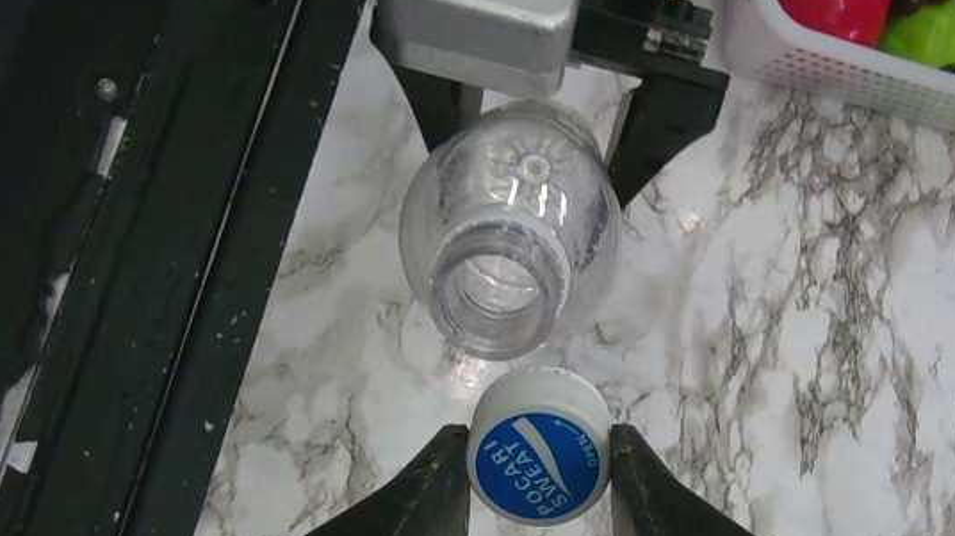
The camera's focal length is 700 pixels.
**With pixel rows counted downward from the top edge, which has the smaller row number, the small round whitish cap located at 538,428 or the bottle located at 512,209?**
The bottle.

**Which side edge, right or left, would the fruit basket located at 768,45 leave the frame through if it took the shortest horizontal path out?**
Right.

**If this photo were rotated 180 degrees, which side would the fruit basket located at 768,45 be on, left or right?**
Left.

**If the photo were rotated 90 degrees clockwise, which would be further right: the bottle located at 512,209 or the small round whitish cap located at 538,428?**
The bottle.

